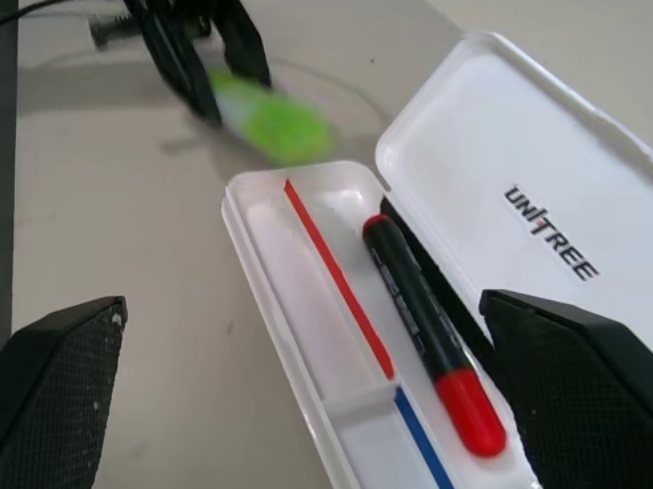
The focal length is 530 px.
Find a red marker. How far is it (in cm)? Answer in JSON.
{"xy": [476, 421], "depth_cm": 21.5}
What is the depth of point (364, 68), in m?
0.408
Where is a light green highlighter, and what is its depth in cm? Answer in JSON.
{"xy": [280, 125], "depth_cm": 28.2}
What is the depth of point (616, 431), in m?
0.065
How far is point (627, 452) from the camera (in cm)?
6.3
